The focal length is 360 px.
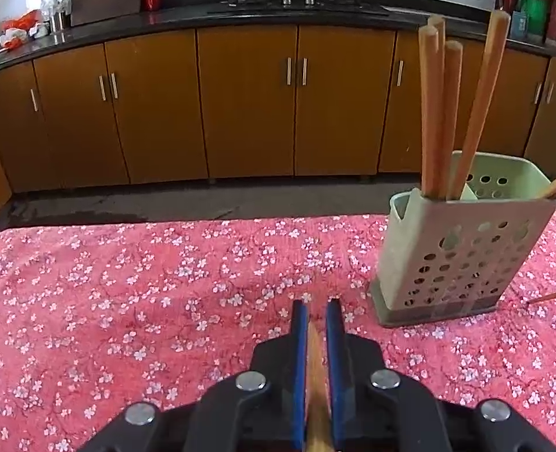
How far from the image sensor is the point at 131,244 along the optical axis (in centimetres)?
38.6

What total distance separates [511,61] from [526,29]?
17.22 inches

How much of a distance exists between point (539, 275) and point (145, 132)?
1.464m

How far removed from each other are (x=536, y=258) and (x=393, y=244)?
24.6cm

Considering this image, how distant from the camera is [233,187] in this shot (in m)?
1.630

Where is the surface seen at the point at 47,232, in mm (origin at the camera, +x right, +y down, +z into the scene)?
(-307, 8, 404)

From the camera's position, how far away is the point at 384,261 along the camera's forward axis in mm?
295

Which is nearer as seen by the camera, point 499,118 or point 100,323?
point 100,323

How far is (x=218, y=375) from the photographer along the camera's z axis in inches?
10.55

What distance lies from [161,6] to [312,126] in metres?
1.041

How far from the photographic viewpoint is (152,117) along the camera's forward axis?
1373 mm

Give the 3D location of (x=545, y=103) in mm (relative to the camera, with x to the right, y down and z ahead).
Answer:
(1289, -610, 1309)

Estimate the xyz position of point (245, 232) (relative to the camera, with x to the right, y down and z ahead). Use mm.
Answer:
(-37, 7, 403)

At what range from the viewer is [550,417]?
0.204 m

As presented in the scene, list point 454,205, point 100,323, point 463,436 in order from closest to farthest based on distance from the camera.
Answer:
point 463,436 < point 454,205 < point 100,323

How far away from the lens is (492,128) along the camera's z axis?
1.432m

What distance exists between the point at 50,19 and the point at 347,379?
2.188 metres

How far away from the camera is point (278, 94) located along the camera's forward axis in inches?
52.87

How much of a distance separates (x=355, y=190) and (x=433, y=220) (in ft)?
4.645

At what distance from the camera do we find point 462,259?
9.86 inches

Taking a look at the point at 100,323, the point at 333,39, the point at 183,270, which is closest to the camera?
the point at 100,323

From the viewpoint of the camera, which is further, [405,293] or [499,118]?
[499,118]
